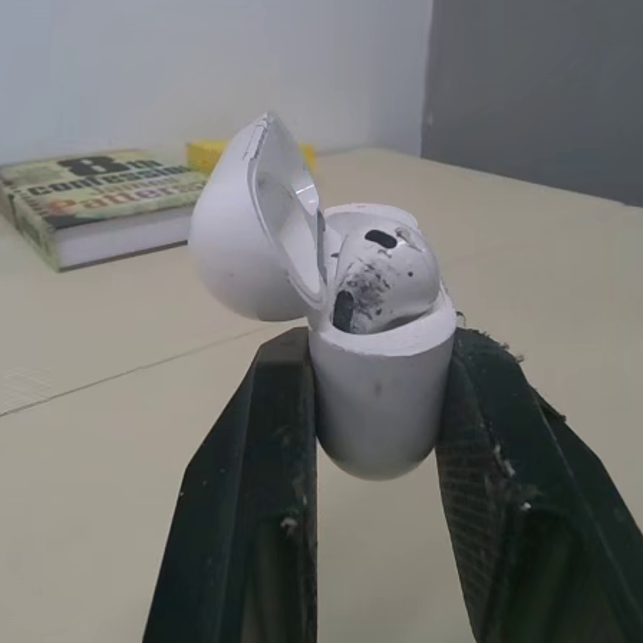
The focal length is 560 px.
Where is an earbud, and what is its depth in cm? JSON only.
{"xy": [388, 276], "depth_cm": 7.4}
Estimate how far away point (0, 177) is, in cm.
51.8
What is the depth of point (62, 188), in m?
0.485
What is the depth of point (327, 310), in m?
0.074
